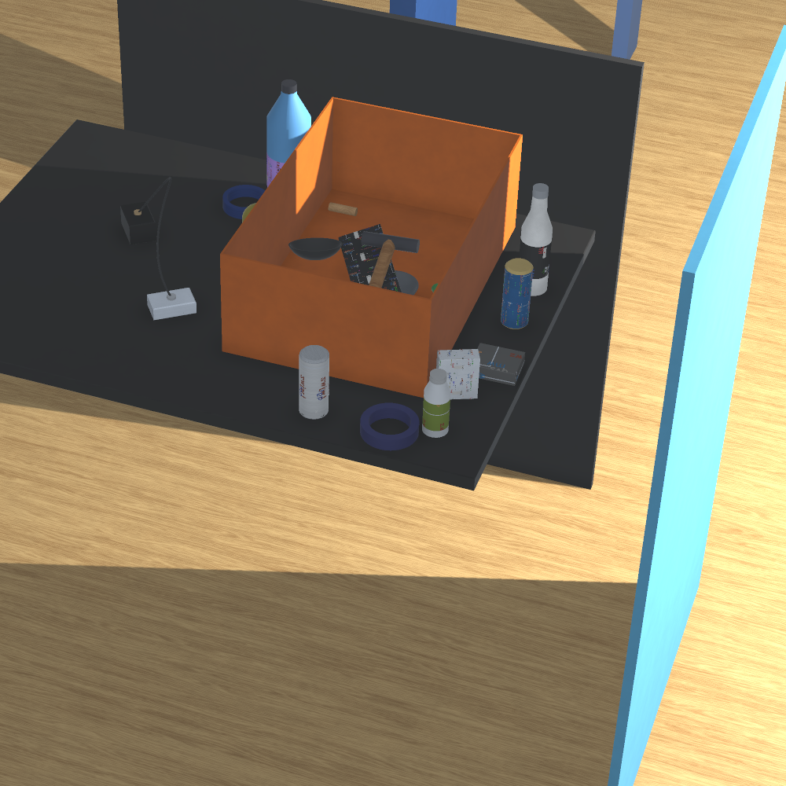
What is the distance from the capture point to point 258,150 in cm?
468.6

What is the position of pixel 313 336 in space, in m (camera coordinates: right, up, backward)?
(-0.145, 0.102, -3.755)

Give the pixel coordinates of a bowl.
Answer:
[315,247]

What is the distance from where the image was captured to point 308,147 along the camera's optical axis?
13.350 ft

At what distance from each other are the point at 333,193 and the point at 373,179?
3.70 inches

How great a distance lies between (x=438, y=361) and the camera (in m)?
3.700

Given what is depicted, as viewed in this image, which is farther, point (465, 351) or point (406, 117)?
point (406, 117)

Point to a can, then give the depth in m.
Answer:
[516,293], 3.874 m

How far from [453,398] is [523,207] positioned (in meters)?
0.907

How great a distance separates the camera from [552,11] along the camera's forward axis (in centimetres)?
685.7

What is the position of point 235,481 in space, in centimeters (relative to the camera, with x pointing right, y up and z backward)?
(-37.8, -21.2, -493.3)

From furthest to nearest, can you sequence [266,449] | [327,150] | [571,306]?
[266,449], [571,306], [327,150]

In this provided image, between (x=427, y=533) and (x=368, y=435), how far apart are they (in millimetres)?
1208

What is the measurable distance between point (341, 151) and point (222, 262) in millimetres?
605

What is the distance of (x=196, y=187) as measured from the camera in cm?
428.5

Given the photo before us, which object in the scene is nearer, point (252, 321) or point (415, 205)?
point (252, 321)

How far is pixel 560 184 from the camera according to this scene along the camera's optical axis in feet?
14.667

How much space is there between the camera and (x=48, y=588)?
4.625m

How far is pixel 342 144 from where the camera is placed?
166.01 inches
